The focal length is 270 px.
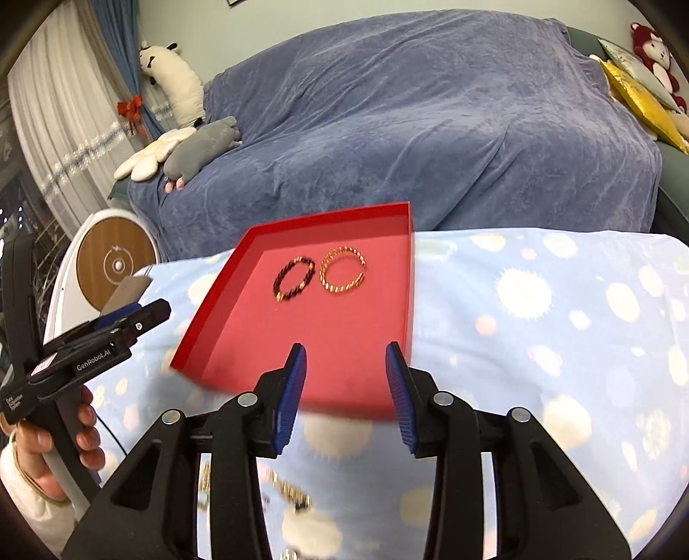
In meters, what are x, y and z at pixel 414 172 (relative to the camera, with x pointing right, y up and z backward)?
(0.188, 0.288, -0.660)

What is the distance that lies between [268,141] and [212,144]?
0.968ft

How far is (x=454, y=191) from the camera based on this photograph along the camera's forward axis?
64.7 centimetres

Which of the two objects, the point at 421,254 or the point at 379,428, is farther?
the point at 421,254

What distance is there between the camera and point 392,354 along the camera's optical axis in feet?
0.358

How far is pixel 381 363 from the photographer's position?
229 mm

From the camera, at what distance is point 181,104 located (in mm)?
1226

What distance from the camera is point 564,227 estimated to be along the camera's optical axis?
56.9 cm

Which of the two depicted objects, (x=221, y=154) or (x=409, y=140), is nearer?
(x=409, y=140)

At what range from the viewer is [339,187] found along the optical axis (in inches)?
29.30

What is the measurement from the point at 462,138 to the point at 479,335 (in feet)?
1.965

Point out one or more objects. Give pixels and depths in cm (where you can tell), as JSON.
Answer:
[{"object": "red tray", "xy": [215, 297], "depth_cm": 31.0}, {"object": "dark bead bracelet", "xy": [294, 279]}, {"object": "gold bangle", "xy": [343, 275]}]

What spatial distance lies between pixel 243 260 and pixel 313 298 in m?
0.134

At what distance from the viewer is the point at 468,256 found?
0.944ft

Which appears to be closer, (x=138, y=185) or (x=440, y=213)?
(x=440, y=213)

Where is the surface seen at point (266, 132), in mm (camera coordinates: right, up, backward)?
(-367, 691, -1068)

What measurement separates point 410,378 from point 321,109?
44.76 inches

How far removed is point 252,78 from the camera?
1.066 metres
